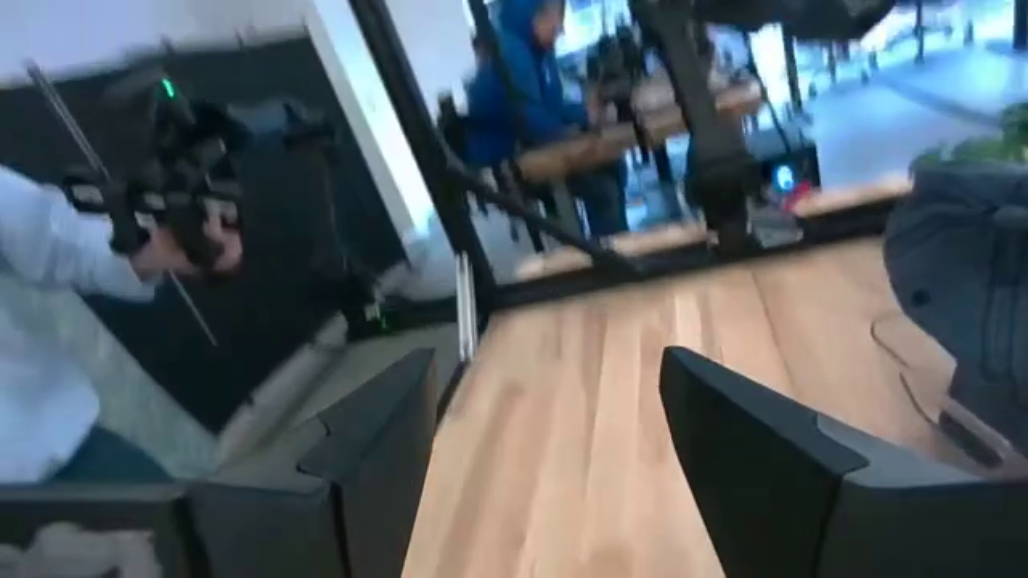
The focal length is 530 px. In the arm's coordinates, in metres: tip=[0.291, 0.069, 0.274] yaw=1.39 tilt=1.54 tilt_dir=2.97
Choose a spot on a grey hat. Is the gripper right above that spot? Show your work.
Grey hat: pixel (958, 225)
Spot straight below the gripper: below the picture
Offset right in the picture ≈ 0.209 m
Offset up in the picture ≈ 0.184 m
Picture right, in the arm's axes = (cos(yaw), sin(yaw)) = (cos(1.39), sin(1.39)) = (0.180, 0.984)
Picture up, in the arm's axes = (-sin(yaw), cos(yaw)) = (-0.984, 0.180)
Move = offset right × picture right + offset up × picture up = 0.209 × (0.180, 0.984) + 0.184 × (-0.984, 0.180) = (-0.143, 0.239) m
Goal = tip + move = (0.291, 0.069) + (-0.143, 0.239) = (0.148, 0.308) m
Length of the move = √((-0.143)² + 0.239²) = 0.279 m
Lined up (within 0.02 m)? 0.279 ≥ 0.02, so no
